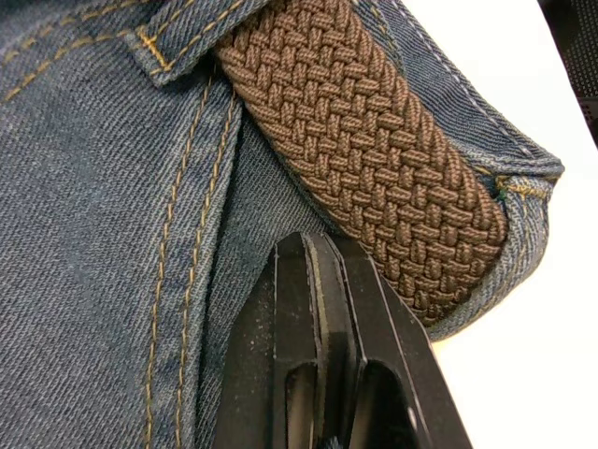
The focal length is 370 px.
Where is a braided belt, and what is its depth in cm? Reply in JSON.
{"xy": [322, 91], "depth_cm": 8.5}
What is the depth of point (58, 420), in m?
0.08
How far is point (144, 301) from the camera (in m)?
0.08
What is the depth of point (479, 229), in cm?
8.5
